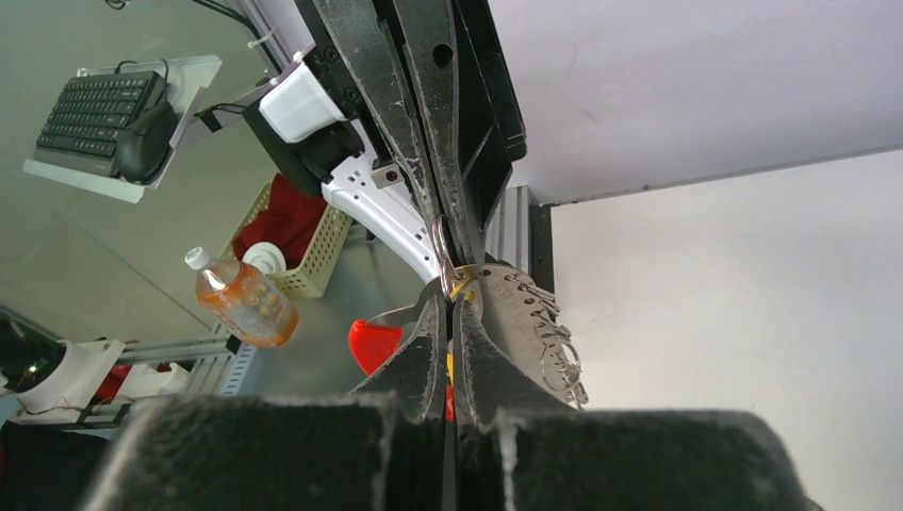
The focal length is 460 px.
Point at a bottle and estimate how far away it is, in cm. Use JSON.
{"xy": [243, 298], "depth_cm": 66.8}
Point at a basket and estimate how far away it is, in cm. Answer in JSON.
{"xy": [302, 282], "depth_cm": 76.7}
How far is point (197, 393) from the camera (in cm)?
74.9
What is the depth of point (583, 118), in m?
0.714
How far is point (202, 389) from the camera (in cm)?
75.3
